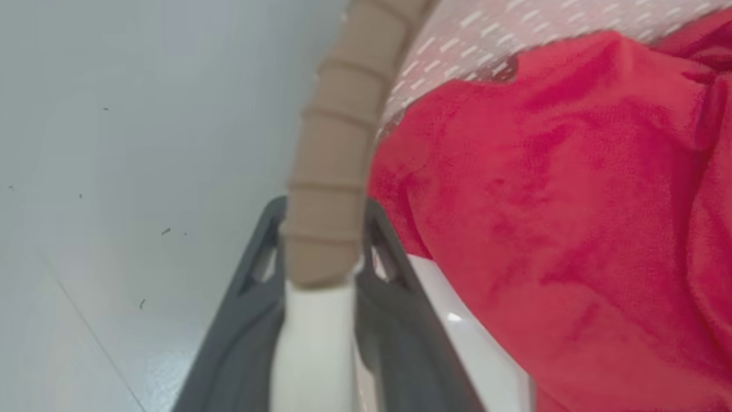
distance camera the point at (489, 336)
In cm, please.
Approximately 20.6 cm.
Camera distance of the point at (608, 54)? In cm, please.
It's about 18.1 cm away.
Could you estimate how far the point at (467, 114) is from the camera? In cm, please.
I'd say 18.8 cm.
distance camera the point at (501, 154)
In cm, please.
Its depth is about 19.7 cm.
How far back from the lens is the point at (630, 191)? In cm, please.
20.3 cm or so.
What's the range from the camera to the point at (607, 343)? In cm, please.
Looks like 20.4 cm.
